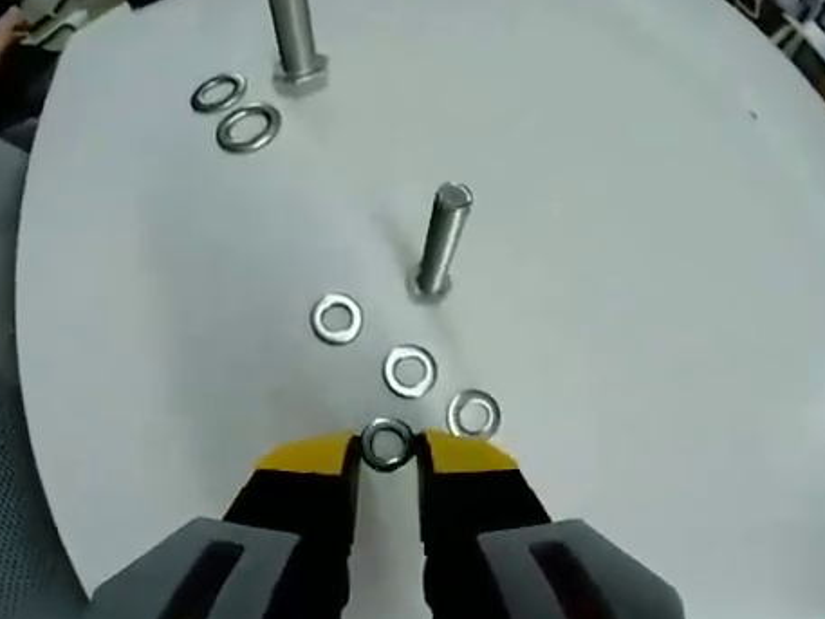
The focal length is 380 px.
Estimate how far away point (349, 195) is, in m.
0.166
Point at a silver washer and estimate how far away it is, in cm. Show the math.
Position in the image: (405, 352)
Edge pixels: (383, 371), (435, 371)
Apparent span = 435 − 383 = 52 px
True span ≈ 1.9 cm
Distance = focal length × true span / apparent span = 380 × 1.9 / 52 = 13.9 cm
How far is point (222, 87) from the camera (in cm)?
20.4
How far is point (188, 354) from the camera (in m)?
0.137
